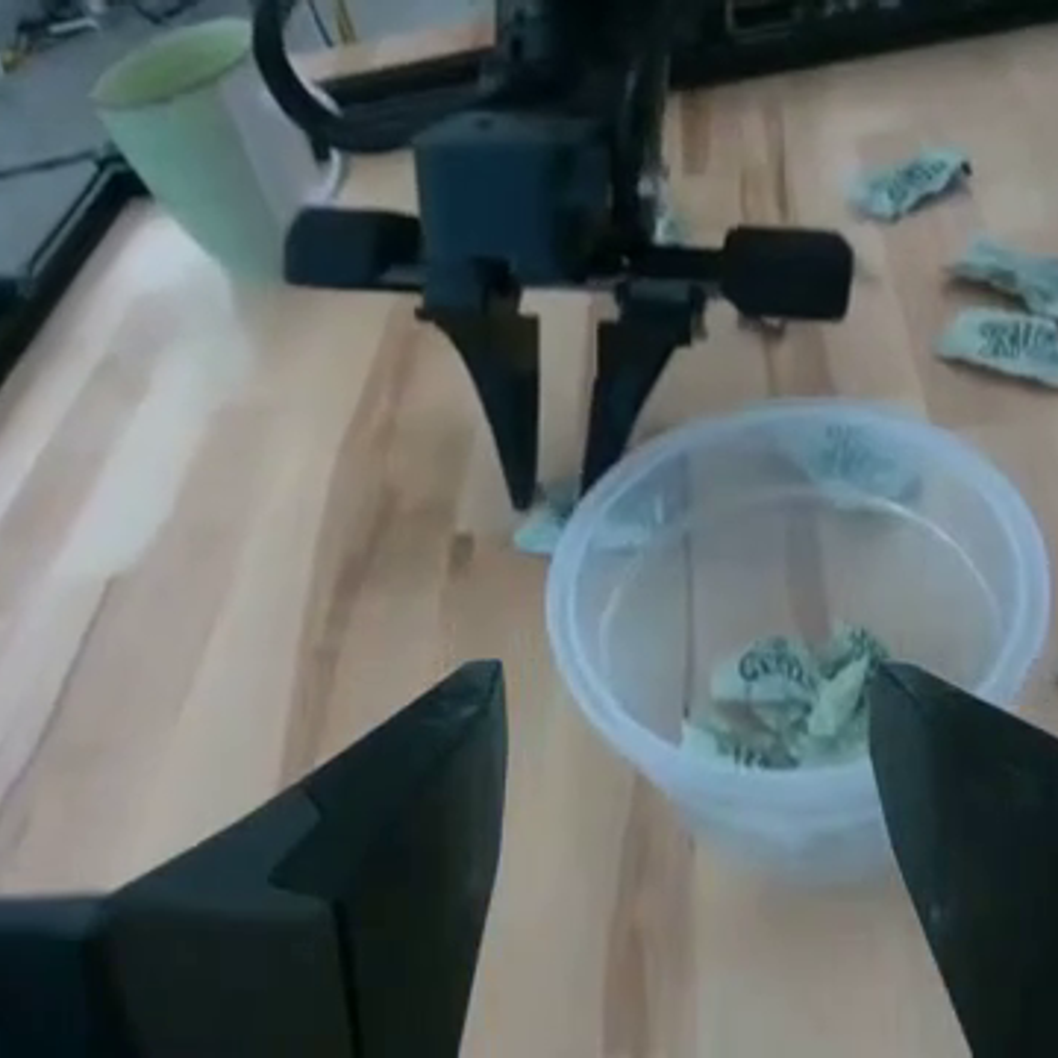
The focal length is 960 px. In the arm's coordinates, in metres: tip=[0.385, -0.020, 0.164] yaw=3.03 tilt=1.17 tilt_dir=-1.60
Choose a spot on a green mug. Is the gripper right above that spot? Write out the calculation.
Green mug: pixel (201, 133)
Going straight down, the gripper lands: below the image
Offset right in the image ~ -0.209 m
Offset up in the image ~ 0.380 m
Image right, in the arm's axes = (cos(yaw), sin(yaw)) = (cos(3.03), sin(3.03)) = (-0.994, 0.111)
Image up, in the arm's axes = (-sin(yaw), cos(yaw)) = (-0.111, -0.994)
Move = offset right * image right + offset up * image up = -0.209 * (-0.994, 0.111) + 0.380 * (-0.111, -0.994) = (0.166, -0.401) m
Goal = tip + move = (0.385, -0.020) + (0.166, -0.401) = (0.551, -0.421) m
Distance to move = sqrt(0.166**2 + (-0.401)**2) = 0.434 m
Lined up (within 0.02 m)? 0.434 >= 0.02, so no
